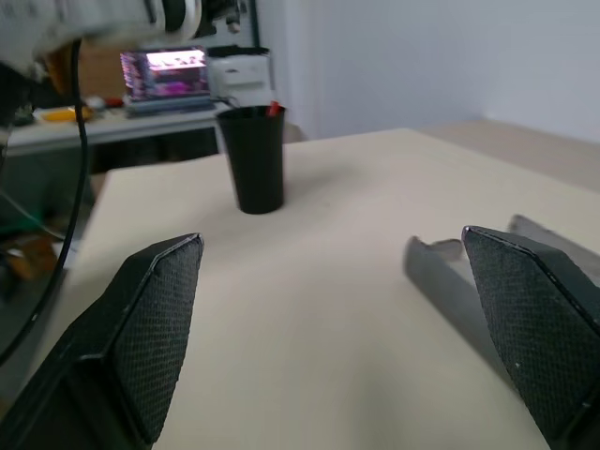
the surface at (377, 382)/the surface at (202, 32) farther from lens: The surface at (202, 32)
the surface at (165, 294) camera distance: 7.4 cm
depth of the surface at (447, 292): 25.4 cm
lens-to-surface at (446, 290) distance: 25.5 cm
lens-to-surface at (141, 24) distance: 26.4 cm
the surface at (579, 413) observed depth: 6.1 cm
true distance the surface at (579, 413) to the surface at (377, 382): 16.9 cm
